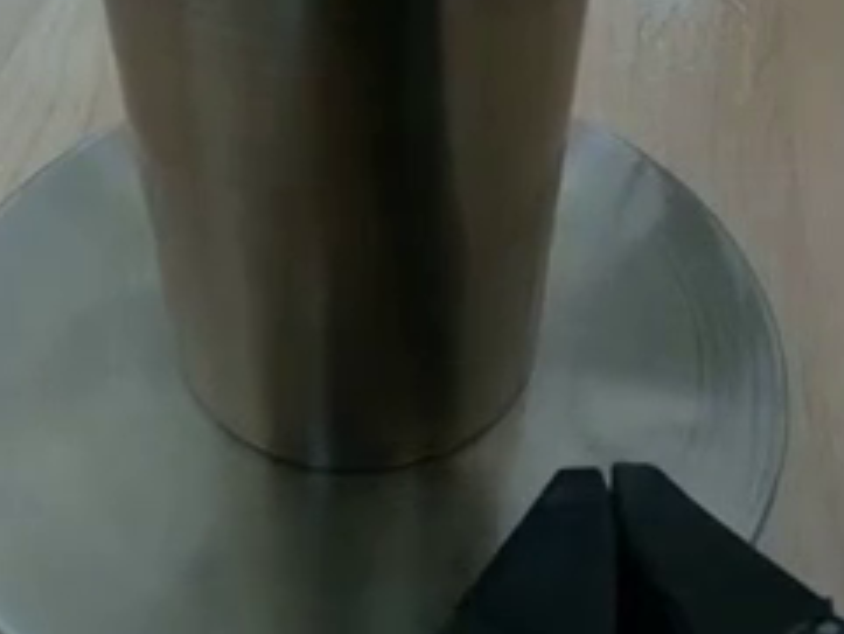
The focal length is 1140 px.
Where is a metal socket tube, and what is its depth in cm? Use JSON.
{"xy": [344, 47], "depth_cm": 8.4}
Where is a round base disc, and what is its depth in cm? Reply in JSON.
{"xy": [211, 590], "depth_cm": 11.4}
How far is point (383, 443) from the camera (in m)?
0.123
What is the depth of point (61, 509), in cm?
11.8
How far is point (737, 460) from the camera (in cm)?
13.6
